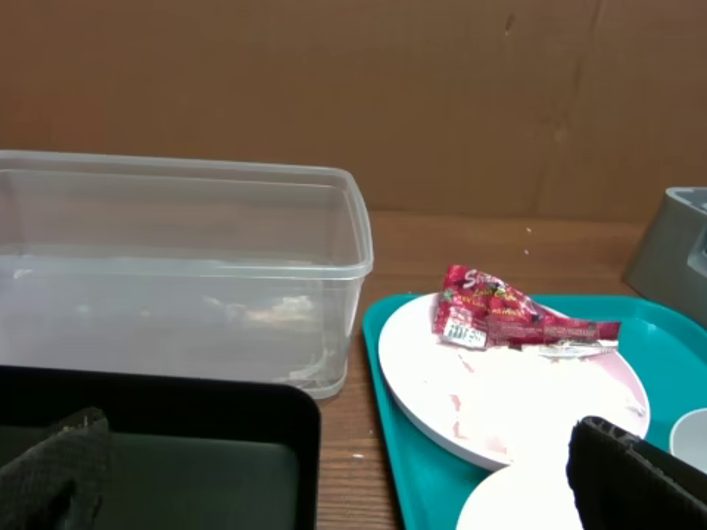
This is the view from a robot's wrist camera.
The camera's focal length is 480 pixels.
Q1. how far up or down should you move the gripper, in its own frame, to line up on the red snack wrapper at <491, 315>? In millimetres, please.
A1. 127 mm down

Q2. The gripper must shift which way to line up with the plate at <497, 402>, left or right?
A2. right

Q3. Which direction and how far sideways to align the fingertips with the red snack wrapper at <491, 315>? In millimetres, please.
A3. 116 mm to the right

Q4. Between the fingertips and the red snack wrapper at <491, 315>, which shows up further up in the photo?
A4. the red snack wrapper at <491, 315>

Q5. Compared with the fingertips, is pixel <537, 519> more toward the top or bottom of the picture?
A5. bottom

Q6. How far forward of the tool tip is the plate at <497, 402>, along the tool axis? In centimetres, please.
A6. around 18.1 cm

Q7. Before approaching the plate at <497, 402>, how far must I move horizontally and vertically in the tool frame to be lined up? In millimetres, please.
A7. 105 mm to the right / 155 mm down

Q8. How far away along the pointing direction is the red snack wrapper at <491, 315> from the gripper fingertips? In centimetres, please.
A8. around 24.8 cm

